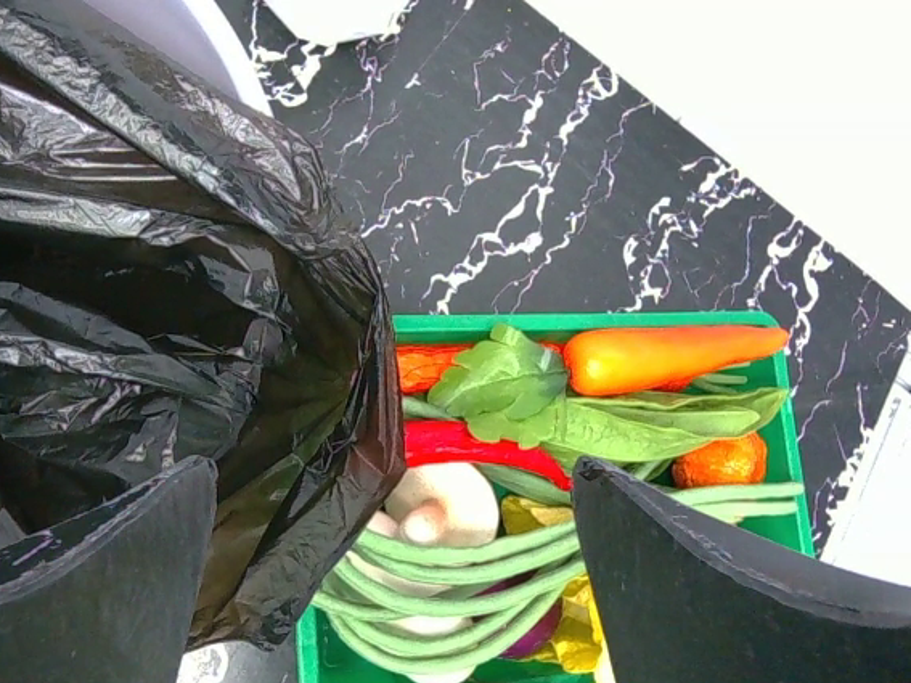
If the robot picked up the carrot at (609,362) and carried it to the bag at (137,285), would that object end up farther from the camera or closer to it than where it started?
closer

I need to know whether the carrot is narrow enough for fingers that open to 1.6 cm. Is it? Write 1 for yes and 0 for no.
0

Toward the bag at (137,285): must the leaf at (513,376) shift left or right in the frame?
left

The carrot stays where it is. Does the bag at (137,285) need to be moved left or right to reach it?
right

Using the bag at (137,285) as the baseline, is the leaf closer to the camera or farther from it?
farther

